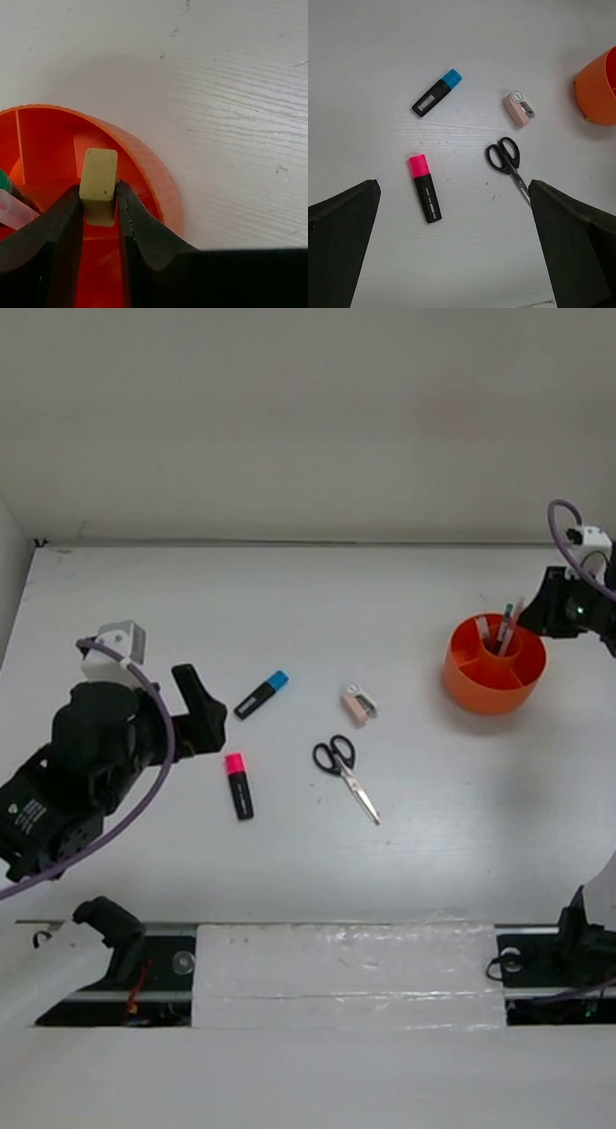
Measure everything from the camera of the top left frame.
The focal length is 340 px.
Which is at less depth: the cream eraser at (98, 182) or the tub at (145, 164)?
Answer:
cream eraser
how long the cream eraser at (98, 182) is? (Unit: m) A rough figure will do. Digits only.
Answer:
0.03
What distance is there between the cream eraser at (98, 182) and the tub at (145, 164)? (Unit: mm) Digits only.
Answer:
53
